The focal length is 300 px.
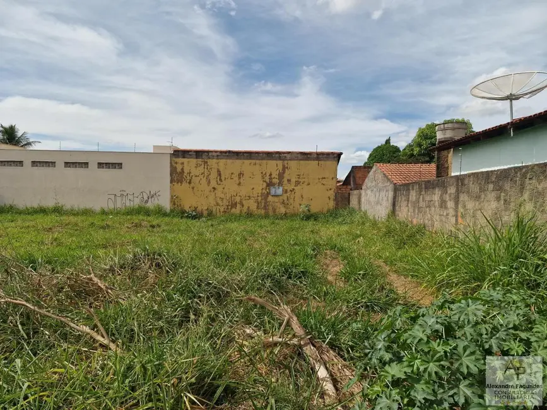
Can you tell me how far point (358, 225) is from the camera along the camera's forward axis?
895 cm

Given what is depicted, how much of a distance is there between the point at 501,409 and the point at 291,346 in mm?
1262

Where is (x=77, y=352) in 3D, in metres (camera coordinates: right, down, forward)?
(-1.36, 1.02, 2.05)

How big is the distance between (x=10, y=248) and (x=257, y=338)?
5381mm

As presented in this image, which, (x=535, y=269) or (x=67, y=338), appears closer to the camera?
(x=67, y=338)

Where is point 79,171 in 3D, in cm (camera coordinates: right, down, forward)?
(-802, -137, 1228)

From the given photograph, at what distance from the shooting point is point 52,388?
1618mm

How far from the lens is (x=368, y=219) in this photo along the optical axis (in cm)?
960

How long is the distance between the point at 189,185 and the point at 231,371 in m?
11.2

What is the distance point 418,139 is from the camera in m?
20.7

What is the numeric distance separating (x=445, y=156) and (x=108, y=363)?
11404 millimetres

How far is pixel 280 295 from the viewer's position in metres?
3.36

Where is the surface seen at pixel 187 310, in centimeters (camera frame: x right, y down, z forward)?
(-82, 100, 281)

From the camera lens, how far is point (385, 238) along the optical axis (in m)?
6.49

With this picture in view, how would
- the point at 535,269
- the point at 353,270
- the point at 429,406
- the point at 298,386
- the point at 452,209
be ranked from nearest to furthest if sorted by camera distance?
the point at 429,406 < the point at 298,386 < the point at 535,269 < the point at 353,270 < the point at 452,209

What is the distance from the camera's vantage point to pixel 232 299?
9.66 ft

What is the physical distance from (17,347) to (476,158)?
10.7 metres

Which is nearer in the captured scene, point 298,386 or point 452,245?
point 298,386

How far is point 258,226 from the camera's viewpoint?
9.39 m

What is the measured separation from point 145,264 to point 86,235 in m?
4.09

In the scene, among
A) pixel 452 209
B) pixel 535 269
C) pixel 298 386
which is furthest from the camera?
pixel 452 209

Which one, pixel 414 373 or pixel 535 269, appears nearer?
pixel 414 373

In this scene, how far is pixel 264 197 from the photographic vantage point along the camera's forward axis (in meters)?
12.6
